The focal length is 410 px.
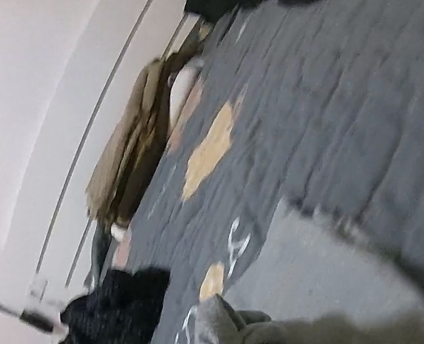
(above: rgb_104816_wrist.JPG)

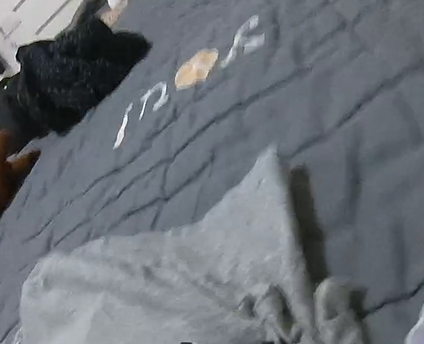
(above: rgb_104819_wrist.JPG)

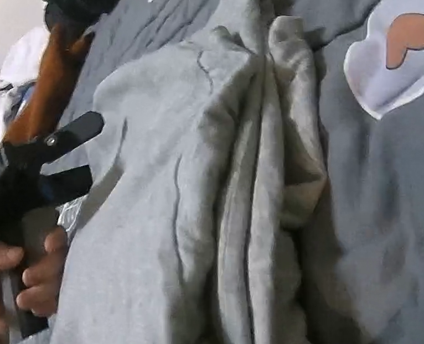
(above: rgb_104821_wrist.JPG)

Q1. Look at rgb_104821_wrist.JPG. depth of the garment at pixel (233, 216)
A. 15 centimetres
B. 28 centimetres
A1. A. 15 centimetres

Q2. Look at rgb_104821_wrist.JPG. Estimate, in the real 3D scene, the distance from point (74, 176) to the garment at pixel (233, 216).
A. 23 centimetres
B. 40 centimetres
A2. A. 23 centimetres

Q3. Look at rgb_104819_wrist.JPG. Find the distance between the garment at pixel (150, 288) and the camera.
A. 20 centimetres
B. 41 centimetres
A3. A. 20 centimetres

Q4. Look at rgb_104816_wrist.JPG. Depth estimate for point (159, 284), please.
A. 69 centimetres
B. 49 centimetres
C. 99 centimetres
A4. A. 69 centimetres

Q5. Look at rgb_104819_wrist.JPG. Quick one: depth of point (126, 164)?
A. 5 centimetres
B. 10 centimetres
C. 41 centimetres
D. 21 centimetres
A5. C. 41 centimetres

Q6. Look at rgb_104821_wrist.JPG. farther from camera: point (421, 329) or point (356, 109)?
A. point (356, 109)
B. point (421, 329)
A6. A. point (356, 109)

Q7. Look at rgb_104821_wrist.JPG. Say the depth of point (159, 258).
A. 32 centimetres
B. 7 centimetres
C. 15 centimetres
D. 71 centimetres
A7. C. 15 centimetres

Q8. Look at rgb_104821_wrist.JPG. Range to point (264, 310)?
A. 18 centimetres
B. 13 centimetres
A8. B. 13 centimetres

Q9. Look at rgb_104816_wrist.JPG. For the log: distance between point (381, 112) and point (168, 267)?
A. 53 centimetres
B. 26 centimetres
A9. A. 53 centimetres

